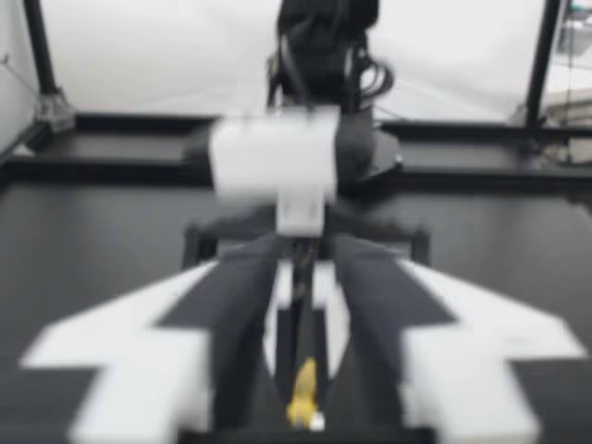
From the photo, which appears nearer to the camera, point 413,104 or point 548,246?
point 548,246

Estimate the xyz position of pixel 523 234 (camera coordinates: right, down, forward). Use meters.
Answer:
(0.229, 0.017, 0.647)

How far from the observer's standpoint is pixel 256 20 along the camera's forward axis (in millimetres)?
964

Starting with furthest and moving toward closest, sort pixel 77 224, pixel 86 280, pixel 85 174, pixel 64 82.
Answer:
1. pixel 64 82
2. pixel 85 174
3. pixel 77 224
4. pixel 86 280

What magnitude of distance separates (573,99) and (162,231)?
745 millimetres

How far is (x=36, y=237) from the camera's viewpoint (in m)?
0.625

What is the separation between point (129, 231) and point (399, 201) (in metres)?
0.310

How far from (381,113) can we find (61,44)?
51.7cm

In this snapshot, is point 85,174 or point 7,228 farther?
point 85,174

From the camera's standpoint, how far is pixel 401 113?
1.014 meters

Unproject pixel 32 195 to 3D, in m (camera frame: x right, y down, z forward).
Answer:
(-0.336, -0.028, 0.704)

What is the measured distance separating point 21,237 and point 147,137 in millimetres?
283

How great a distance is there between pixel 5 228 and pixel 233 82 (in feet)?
1.578

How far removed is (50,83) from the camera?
871 millimetres

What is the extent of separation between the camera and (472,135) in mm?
885

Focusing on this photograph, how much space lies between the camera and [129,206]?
0.685 meters

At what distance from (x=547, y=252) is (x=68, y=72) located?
0.738 meters

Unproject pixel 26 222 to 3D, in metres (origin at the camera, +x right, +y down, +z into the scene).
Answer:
(-0.318, 0.004, 0.651)

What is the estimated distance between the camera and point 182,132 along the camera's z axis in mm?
878

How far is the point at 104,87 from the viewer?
94.1cm

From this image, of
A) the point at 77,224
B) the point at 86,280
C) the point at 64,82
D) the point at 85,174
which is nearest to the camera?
the point at 86,280

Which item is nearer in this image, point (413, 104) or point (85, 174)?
point (85, 174)

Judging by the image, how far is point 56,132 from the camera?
87.6 cm
